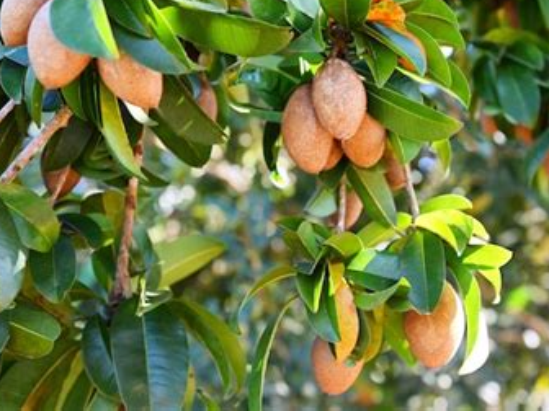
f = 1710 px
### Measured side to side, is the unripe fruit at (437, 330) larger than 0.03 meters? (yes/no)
yes

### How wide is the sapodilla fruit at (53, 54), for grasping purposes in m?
0.06

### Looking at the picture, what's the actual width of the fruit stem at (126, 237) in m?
0.01

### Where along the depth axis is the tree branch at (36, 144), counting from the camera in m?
1.36

